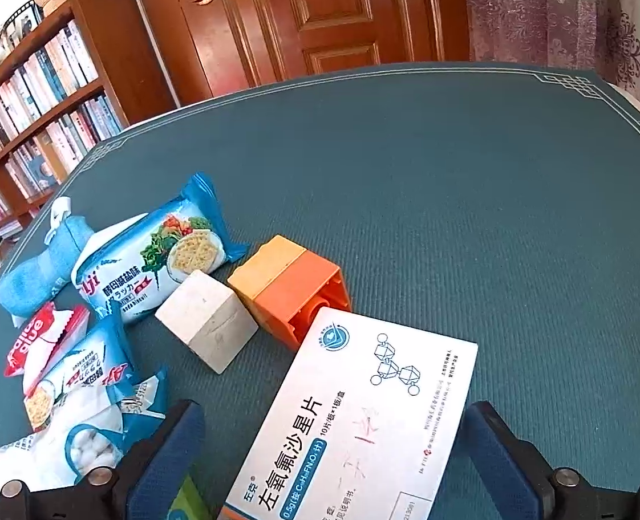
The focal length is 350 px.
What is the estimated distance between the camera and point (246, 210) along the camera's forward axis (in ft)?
0.756

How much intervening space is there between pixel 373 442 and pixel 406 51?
0.919 m

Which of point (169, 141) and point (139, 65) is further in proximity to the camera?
point (139, 65)

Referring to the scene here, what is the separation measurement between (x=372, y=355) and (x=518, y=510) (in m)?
0.068

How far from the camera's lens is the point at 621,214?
0.158 m

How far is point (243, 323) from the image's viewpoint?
0.495 feet

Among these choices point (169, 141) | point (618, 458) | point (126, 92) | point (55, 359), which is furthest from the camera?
point (126, 92)

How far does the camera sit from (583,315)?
0.412 ft

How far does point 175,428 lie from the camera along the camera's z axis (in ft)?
0.281

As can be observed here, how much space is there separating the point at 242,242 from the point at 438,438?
15.8cm

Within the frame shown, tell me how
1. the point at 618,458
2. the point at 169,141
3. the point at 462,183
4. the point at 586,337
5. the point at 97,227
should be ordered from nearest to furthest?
the point at 618,458 → the point at 586,337 → the point at 462,183 → the point at 97,227 → the point at 169,141

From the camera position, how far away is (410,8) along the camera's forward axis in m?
0.682

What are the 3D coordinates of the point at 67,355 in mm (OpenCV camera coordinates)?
(-138, 46, 149)

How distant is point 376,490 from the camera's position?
84 mm

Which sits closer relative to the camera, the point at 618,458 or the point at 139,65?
the point at 618,458

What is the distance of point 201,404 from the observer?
14.1 centimetres

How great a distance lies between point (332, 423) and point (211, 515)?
0.217 feet

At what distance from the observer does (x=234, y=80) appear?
871 mm

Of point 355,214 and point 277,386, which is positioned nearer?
point 277,386

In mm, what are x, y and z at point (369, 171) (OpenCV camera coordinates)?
(33, -60, 230)

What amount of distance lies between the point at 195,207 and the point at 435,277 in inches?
4.86

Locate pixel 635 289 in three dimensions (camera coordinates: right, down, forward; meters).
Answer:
(0.160, 0.008, 0.125)

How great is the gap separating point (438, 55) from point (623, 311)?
85.7 cm
